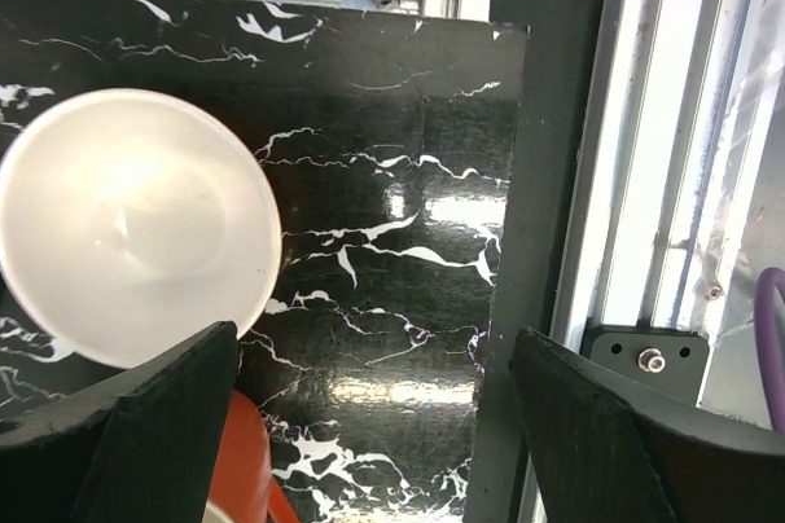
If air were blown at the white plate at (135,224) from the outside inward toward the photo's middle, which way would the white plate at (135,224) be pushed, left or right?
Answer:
Right
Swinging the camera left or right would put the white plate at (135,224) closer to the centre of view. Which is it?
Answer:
Left
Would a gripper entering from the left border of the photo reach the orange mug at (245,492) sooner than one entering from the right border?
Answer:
Yes
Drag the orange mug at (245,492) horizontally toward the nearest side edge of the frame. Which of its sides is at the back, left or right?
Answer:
Right
